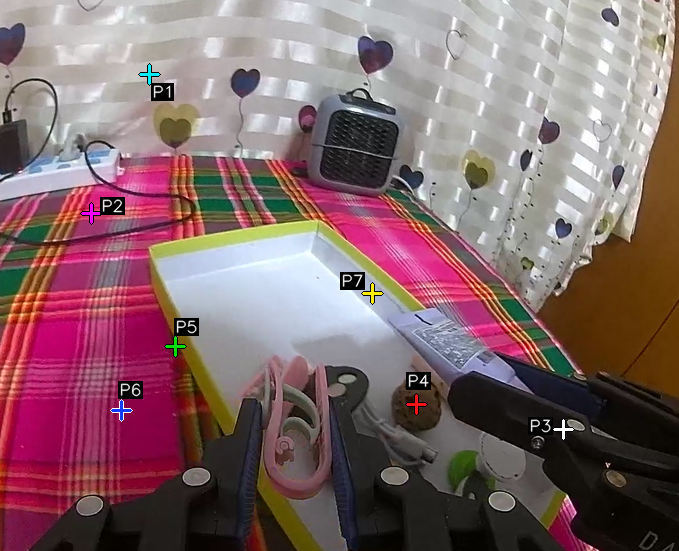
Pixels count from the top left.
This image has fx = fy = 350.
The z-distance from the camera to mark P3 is 8.6 centimeters.
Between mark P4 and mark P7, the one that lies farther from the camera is mark P7.
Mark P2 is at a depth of 29.6 centimeters.
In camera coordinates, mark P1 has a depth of 37.6 centimeters.
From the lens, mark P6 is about 15.1 centimeters away.
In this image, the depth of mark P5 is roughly 19.7 centimeters.
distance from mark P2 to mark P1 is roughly 22.6 centimeters
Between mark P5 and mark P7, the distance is 15.0 centimeters.
